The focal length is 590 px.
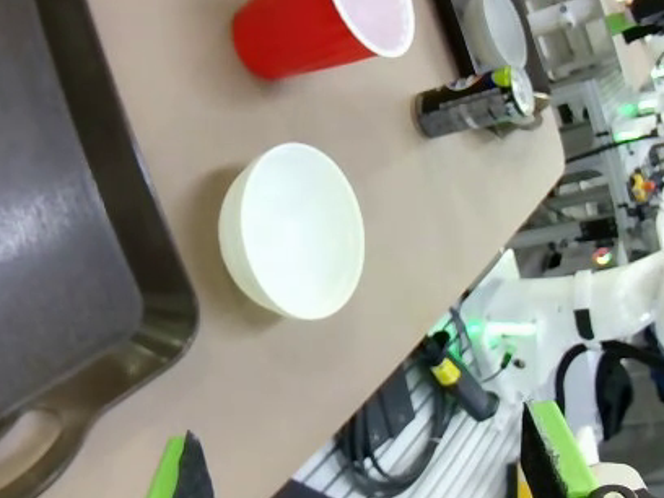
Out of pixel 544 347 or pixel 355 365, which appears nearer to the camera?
pixel 355 365

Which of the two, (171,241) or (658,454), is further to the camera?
(658,454)

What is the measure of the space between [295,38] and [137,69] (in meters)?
0.105

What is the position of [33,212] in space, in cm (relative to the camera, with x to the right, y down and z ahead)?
(-15.3, -1.7, 27.6)

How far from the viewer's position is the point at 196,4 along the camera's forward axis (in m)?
0.380

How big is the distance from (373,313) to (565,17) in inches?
76.79

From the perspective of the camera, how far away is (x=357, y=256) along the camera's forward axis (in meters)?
0.403

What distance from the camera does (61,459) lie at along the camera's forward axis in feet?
0.795

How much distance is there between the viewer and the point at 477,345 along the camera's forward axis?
91.6 centimetres

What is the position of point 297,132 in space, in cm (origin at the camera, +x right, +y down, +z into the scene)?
(-2.7, -8.9, 44.7)

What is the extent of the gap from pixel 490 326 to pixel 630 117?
5.804 ft

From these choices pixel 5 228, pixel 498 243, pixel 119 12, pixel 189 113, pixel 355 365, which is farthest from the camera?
pixel 498 243

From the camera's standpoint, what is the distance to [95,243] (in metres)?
0.304

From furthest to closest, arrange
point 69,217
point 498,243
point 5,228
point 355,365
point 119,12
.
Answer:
point 498,243, point 355,365, point 119,12, point 69,217, point 5,228

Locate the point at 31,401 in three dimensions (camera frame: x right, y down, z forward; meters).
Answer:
(-0.149, 0.078, 0.263)

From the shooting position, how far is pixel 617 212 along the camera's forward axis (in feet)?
7.477

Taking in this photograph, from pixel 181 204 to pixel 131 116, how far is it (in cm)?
6.2

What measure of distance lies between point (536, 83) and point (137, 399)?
0.796m

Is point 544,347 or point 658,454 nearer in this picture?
point 544,347

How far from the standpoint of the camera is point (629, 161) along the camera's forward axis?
221.3 cm

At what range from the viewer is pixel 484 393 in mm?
835

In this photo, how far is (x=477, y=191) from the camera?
679 mm

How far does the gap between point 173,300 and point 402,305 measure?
259 millimetres
